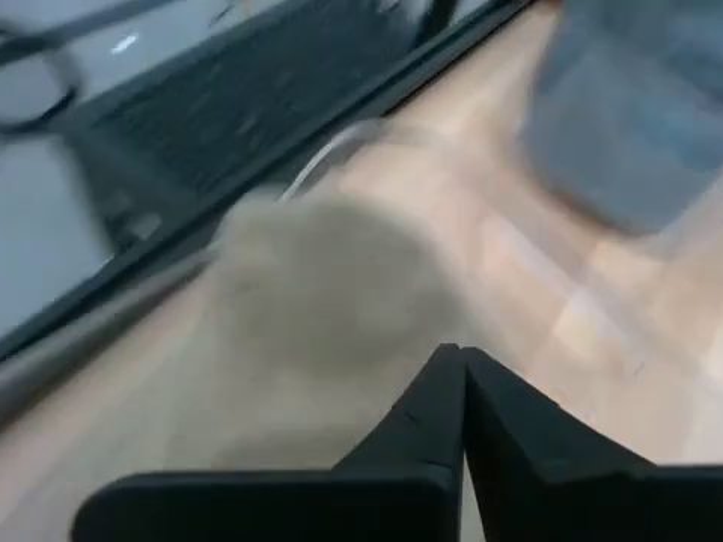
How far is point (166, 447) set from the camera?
0.20 m

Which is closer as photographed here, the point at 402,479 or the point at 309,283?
the point at 402,479

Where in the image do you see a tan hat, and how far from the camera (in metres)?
(330, 303), 0.227 metres

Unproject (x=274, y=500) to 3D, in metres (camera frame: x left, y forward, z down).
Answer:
(0.006, 0.036, 0.017)

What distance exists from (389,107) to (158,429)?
0.718 ft

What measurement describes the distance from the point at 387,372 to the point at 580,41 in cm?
23.9

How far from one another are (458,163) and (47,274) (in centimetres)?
99.6

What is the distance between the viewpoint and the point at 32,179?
113.1cm

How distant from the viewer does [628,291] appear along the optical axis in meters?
0.29

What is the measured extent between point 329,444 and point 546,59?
0.898ft

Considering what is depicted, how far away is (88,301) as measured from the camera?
20.2 centimetres

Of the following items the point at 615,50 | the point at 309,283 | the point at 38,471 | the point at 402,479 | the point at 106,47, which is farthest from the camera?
the point at 106,47

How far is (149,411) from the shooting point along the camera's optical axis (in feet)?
0.66

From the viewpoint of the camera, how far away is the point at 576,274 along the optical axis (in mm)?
287

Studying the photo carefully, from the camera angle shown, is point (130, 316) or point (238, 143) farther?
point (238, 143)

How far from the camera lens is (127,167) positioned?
20.77 inches

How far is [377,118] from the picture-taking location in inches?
11.67

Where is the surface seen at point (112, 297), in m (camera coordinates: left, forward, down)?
(0.100, 0.207, 0.011)
